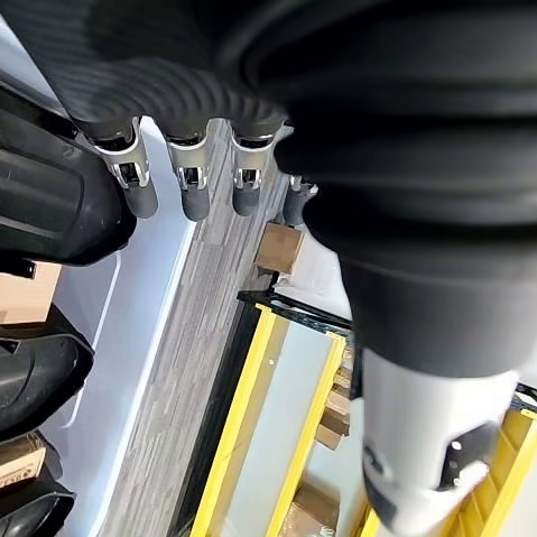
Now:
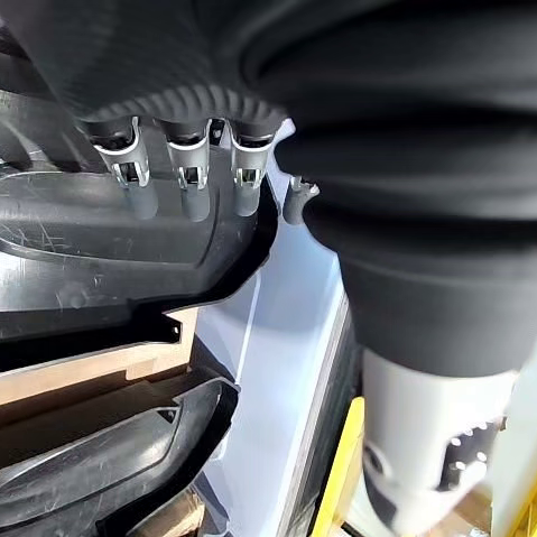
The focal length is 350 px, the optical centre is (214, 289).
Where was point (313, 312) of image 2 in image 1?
[155, 290]
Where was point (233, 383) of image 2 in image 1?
[89, 347]
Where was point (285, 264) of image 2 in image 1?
[138, 253]
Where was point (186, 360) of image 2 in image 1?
[42, 320]
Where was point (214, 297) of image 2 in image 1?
[73, 266]
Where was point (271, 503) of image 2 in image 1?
[110, 453]
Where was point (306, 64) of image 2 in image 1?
on the gripper
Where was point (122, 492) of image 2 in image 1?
out of view
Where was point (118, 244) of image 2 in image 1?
out of view
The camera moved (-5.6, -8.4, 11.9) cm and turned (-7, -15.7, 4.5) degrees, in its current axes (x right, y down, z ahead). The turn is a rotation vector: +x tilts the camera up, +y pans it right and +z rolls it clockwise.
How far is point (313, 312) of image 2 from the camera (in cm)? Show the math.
Same point in image 1: (155, 290)
Lens distortion: small
Without the rotation = (155, 290) rotated by (7, 15.7, -4.5) degrees = (250, 248)
Disparity in y = 248 - 312 = -64 px
Pixels from centre = 248 - 289 = -41 px
Depth = (focal length * move down - pixels from centre * move ahead) / disparity = (350 * (-8.4) - (-41) * 11.9) / (-64) = (-2940 - (-487.9)) / (-64) = -2452.1 / (-64) = 38.3 cm
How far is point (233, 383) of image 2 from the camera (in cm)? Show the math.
Same point in image 1: (89, 347)
Lens distortion: small
Without the rotation = (89, 347) rotated by (7, 15.7, -4.5) degrees = (194, 307)
Disparity in y = 307 - 383 = -76 px
Pixels from centre = 307 - 289 = 18 px
Depth = (focal length * move down - pixels from centre * move ahead) / disparity = (350 * (-8.4) - 18 * 11.9) / (-76) = (-2940 - 214.2) / (-76) = -3154.2 / (-76) = 41.5 cm
